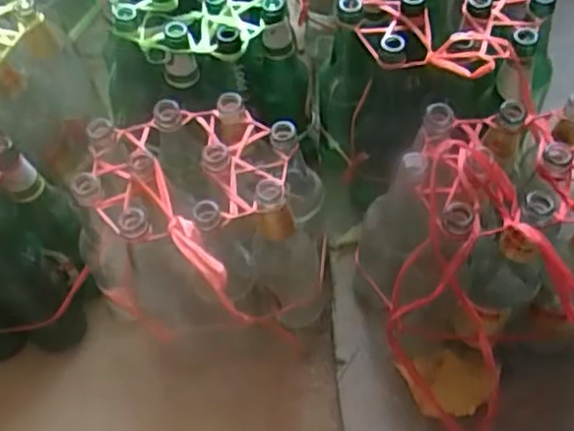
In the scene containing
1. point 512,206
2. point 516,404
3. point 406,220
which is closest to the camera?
point 512,206

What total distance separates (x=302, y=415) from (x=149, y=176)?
336 millimetres

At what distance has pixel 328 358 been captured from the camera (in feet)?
2.66

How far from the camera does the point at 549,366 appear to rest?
0.76 meters

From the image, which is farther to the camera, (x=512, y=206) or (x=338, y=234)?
(x=338, y=234)

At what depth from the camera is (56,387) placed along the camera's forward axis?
0.82m

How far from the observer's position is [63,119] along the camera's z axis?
87.8 centimetres

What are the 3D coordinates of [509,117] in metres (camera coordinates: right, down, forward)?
(0.211, -0.093, 0.630)

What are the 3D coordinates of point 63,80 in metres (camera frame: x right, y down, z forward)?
(-0.288, -0.174, 0.889)

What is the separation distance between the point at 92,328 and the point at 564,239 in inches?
22.32

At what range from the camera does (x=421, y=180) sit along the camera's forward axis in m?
0.62

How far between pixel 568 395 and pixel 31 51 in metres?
0.76

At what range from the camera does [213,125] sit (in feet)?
2.32

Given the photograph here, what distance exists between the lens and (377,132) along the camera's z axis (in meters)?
0.80

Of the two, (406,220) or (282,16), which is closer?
(406,220)

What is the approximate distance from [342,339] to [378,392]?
3.04 inches

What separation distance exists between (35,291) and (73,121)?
0.818 feet

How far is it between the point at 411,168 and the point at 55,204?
39.7 cm

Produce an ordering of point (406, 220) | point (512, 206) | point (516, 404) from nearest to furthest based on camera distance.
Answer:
point (512, 206) < point (406, 220) < point (516, 404)

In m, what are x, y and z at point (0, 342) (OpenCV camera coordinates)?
(-0.339, 0.151, 0.808)

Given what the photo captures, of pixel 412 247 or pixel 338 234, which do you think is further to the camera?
pixel 338 234

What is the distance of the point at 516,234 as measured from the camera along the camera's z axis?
59.2 centimetres

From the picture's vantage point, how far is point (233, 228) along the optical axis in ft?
2.48
